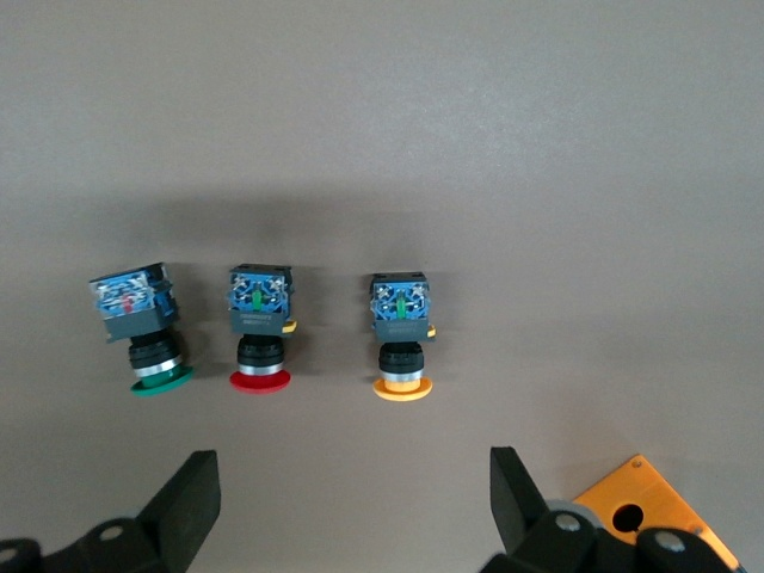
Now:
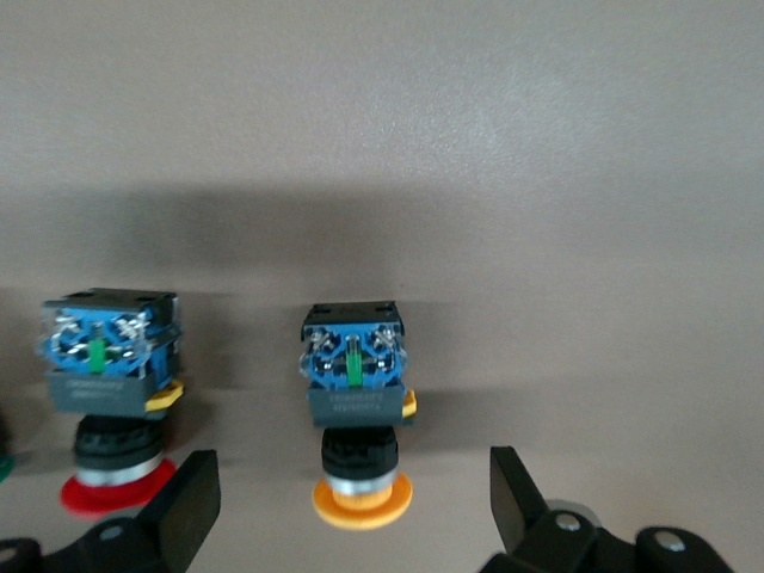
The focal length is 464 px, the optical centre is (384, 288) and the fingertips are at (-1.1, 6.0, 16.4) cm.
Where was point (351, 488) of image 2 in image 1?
[396, 378]
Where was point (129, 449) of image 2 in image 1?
[269, 355]
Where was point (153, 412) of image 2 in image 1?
[285, 333]
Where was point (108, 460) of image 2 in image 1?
[258, 360]
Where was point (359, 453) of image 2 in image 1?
[403, 357]
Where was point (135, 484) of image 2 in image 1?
[270, 376]
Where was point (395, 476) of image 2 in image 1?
[422, 374]
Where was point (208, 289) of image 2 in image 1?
[309, 264]
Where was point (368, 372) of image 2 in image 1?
[409, 310]
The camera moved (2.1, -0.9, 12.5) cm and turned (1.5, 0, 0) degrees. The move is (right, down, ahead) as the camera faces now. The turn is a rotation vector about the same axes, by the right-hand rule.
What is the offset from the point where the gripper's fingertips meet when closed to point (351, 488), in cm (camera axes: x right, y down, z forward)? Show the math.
Match in image 1: (396, 378)
Lens distortion: small
Corrected for the turn = (396, 378) rotated by (-1.5, 0, 0) degrees = (396, 391)
Disparity in y = 391 - 488 = -97 px
Pixels from centre = 391 - 288 = 103 px
Depth = (focal length · move down - pixels from centre · move ahead) / disparity = (464 · (-0.9) - 103 · 12.5) / (-97) = (-417.6 - 1287.5) / (-97) = -1705.1 / (-97) = 17.6 cm
Right of the camera = (x - centre x) · depth / focal length = (351 - 384) · 17.6 / 464 = -1.3 cm
Down from the camera = (y - centre y) · depth / focal length = (488 - 288) · 17.6 / 464 = 7.6 cm
From the fingertips = (right, down, depth) - fingertips = (-1.3, 7.6, 17.6) - (-1.1, 6.0, 16.4) = (-0.2, 1.6, 1.2) cm
Between the fingers? no
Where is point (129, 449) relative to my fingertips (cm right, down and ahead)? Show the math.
Match in image 1: (269, 355)
Lens distortion: small
Corrected for the turn = (269, 355) rotated by (-1.5, 0, 0) degrees = (269, 367)
Disparity in x = 269 - 129 = 140 px
Pixels from centre = 269 - 384 = -115 px
Depth = (focal length · move right - pixels from centre · move ahead) / disparity = (464 · 2.1 - (-115) · 12.5) / 140 = (974.4 - (-1437.5)) / 140 = 2411.9 / 140 = 17.2 cm
Right of the camera ≈ -9.6 cm
Down from the camera ≈ 6.1 cm
From the fingertips = (right, down, depth) - fingertips = (-9.6, 6.1, 17.2) - (-1.1, 6.0, 16.4) = (-8.5, 0.1, 0.8) cm
Between the fingers? no
